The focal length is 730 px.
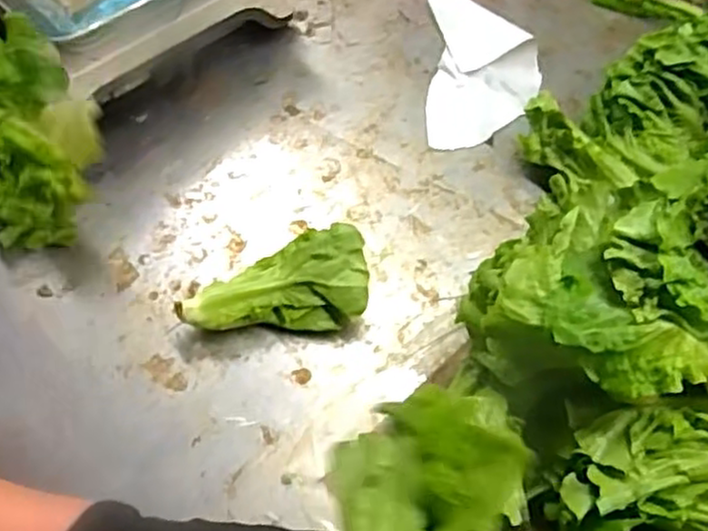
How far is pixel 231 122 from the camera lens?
25.00 inches

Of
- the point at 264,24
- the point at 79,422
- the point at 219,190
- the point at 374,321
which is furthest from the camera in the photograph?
the point at 264,24

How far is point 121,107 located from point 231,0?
0.437ft

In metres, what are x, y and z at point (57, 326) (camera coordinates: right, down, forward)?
(-0.216, 0.044, 0.525)

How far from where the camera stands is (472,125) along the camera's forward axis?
0.636 meters

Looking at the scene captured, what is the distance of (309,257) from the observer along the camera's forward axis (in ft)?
1.673

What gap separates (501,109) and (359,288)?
9.57 inches

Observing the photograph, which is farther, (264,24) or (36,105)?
(264,24)

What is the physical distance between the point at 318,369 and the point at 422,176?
194 millimetres

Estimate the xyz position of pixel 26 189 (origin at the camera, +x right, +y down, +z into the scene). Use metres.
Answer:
(-0.176, -0.041, 0.387)

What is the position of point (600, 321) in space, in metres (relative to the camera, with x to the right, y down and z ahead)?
(0.137, 0.031, 0.407)

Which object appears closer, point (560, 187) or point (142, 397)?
point (142, 397)

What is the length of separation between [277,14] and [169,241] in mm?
241

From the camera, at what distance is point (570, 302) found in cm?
41.3

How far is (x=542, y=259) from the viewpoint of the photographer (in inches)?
17.06

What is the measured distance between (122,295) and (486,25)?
419 millimetres

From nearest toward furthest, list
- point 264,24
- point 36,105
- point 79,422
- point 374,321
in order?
point 36,105 < point 79,422 < point 374,321 < point 264,24

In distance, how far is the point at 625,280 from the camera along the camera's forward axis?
405 mm

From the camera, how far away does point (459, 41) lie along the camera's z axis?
68.4 centimetres

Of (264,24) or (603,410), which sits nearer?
(603,410)

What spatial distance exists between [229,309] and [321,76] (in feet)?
0.885

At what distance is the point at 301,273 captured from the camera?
1.669 ft

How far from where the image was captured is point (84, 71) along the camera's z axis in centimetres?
55.2
